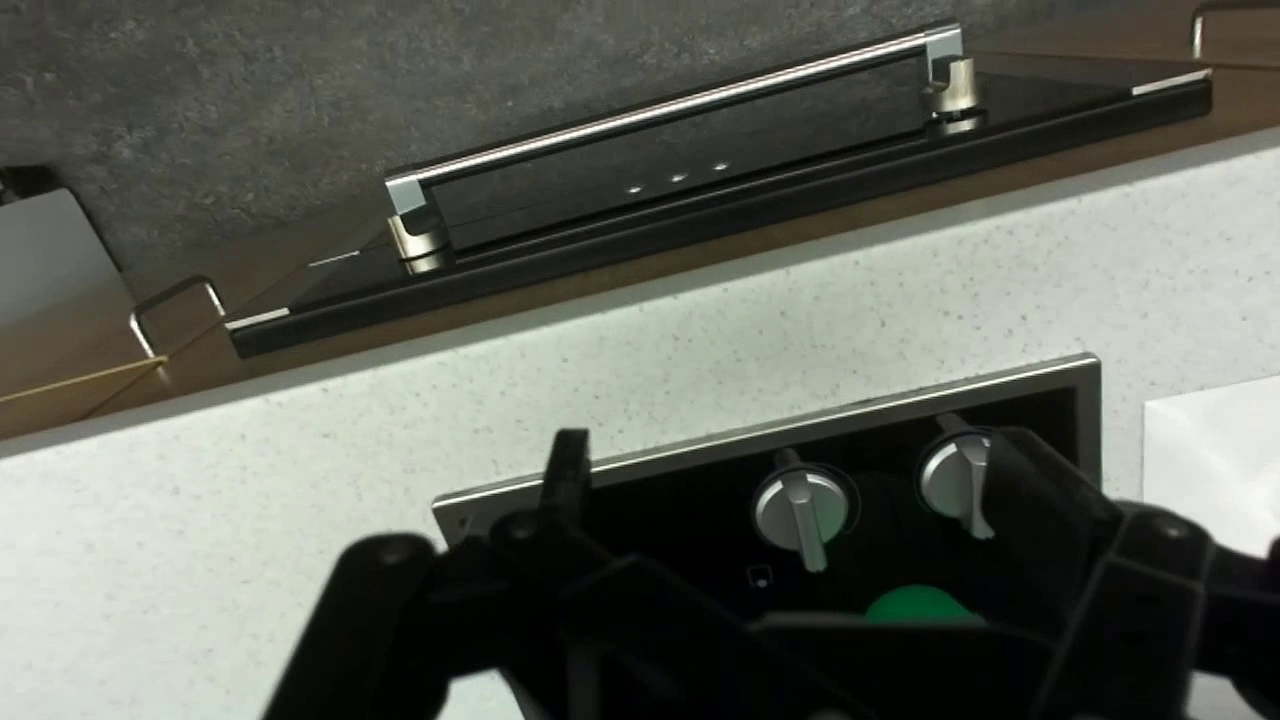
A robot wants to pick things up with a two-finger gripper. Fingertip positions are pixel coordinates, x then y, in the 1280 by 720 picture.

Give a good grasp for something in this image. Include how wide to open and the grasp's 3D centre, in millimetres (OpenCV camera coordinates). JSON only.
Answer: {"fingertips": [[730, 527], [871, 486]], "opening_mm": 66, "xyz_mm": [72, 67, 335]}

